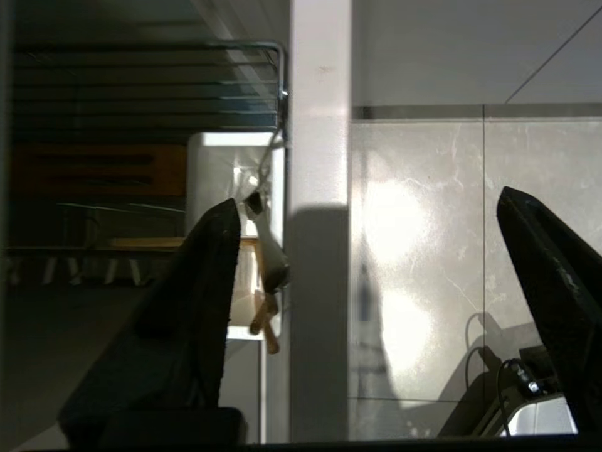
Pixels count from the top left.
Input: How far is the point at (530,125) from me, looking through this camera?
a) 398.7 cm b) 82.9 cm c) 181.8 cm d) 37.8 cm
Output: b
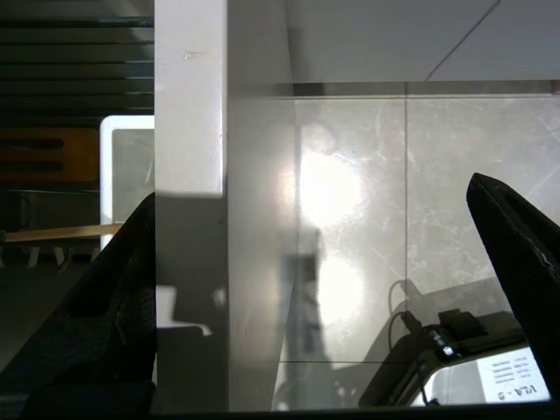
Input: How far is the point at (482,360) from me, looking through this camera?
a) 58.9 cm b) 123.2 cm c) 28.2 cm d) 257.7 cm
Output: a
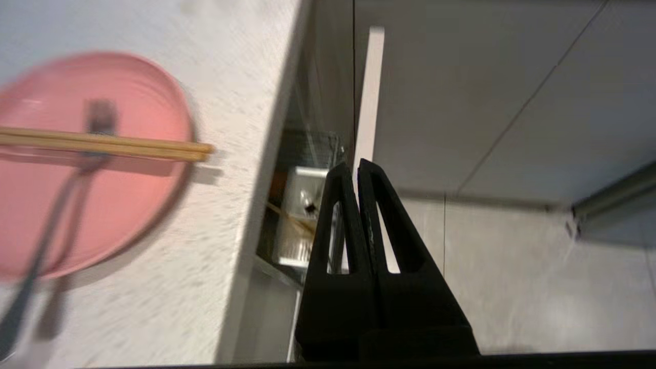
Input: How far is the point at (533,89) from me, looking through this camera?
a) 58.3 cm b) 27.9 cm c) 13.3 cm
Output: a
